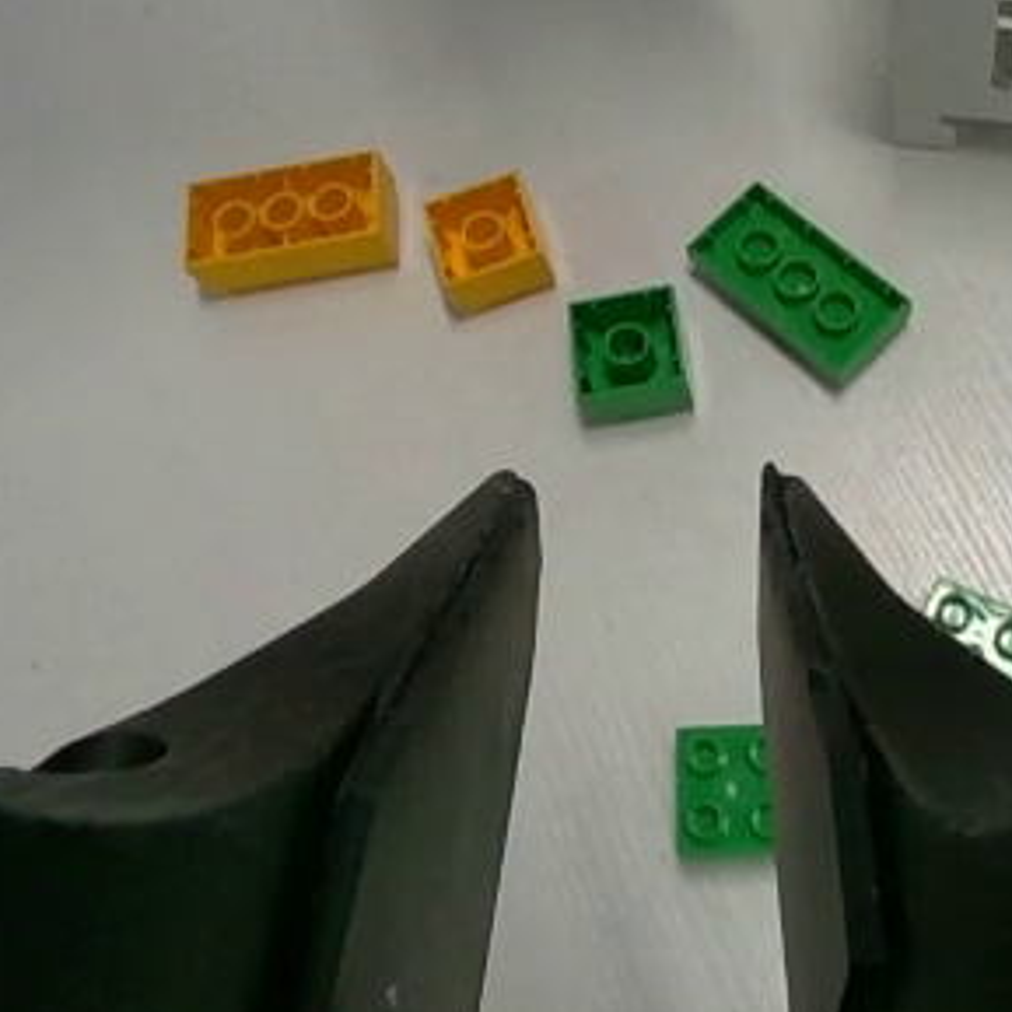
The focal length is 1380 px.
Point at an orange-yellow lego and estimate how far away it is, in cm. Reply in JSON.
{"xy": [320, 218], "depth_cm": 43.2}
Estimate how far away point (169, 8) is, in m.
0.504
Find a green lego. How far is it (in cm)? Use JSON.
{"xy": [817, 299], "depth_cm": 40.6}
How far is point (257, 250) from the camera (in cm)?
43.8
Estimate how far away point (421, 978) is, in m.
0.093
